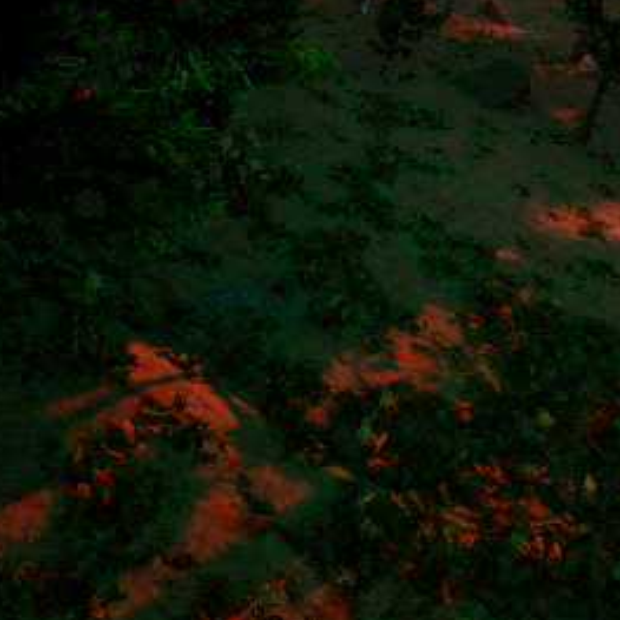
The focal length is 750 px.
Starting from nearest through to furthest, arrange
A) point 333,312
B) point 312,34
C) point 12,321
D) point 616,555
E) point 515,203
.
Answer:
point 616,555
point 12,321
point 333,312
point 515,203
point 312,34

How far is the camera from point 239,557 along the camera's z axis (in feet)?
25.7

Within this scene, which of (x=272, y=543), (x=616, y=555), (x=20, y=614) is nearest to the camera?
(x=20, y=614)

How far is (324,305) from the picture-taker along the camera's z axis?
1263 cm

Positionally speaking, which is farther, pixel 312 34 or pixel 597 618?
pixel 312 34

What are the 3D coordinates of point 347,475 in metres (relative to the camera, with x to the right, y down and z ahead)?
(0.44, 1.81, 9.24)

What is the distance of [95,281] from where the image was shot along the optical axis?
10.3m

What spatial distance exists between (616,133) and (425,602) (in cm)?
2416

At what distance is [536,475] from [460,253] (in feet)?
20.8

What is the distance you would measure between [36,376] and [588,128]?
21879 millimetres

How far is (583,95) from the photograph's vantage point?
99.8 feet

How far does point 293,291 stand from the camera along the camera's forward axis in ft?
43.0

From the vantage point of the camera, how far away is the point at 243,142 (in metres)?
16.3

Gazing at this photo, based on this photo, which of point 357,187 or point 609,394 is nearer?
point 609,394

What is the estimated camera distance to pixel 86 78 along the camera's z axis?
1799 centimetres

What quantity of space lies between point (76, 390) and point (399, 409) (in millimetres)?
4654

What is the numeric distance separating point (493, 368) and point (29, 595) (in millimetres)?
8179

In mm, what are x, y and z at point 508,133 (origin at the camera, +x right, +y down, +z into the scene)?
(6615, -5956, 24399)

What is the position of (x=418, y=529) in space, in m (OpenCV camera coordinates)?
(1.15, 2.22, 8.57)

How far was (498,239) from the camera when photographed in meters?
17.1

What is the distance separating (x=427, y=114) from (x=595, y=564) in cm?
1743

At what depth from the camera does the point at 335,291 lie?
527 inches
